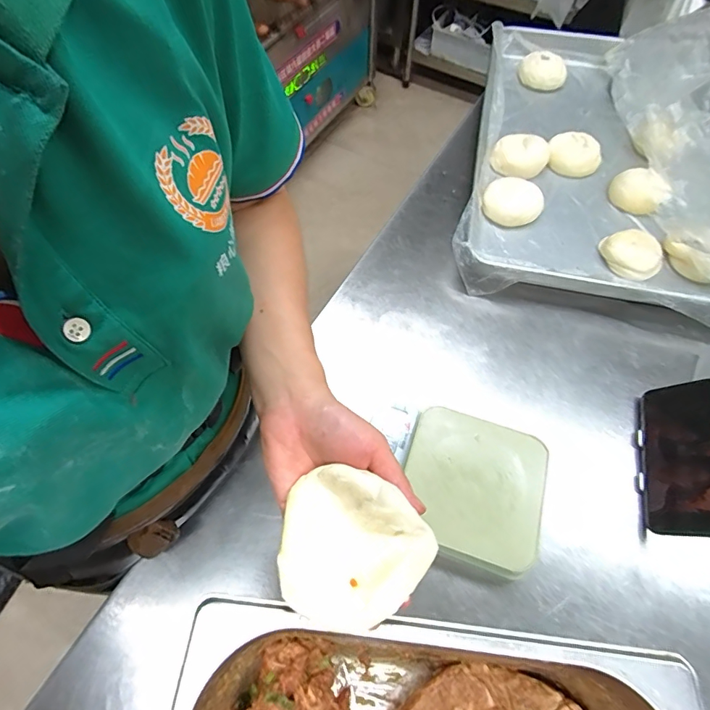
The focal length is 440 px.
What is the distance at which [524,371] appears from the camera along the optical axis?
1.798 feet

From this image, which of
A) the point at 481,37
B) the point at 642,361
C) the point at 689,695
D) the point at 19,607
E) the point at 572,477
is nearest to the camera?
the point at 689,695

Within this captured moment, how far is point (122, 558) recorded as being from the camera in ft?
1.306

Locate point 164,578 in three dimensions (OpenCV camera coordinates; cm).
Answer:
(-18.8, 22.0, 43.3)

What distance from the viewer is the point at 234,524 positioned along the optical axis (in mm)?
456

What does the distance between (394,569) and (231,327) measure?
0.188 meters

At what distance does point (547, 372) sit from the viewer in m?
0.549

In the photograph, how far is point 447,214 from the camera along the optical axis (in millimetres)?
671

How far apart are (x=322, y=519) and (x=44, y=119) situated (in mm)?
255

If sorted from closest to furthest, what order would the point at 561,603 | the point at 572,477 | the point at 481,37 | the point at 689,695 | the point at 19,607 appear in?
the point at 689,695 → the point at 561,603 → the point at 572,477 → the point at 19,607 → the point at 481,37

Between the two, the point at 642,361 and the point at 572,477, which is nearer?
the point at 572,477

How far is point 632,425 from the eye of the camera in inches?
20.19

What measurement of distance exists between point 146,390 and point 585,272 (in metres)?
0.587

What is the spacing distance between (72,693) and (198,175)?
0.449 metres

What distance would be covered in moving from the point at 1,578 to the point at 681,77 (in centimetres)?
190.9

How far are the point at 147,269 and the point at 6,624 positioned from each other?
1482mm

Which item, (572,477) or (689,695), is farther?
(572,477)

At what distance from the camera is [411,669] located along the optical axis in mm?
396

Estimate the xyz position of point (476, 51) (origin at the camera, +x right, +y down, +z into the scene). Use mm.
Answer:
(578, -1448, 2096)

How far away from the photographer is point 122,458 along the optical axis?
0.774ft

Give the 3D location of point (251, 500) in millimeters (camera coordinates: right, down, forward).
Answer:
(-109, 155, 466)

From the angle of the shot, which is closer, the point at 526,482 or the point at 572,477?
the point at 526,482

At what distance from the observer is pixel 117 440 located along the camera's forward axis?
0.222 m
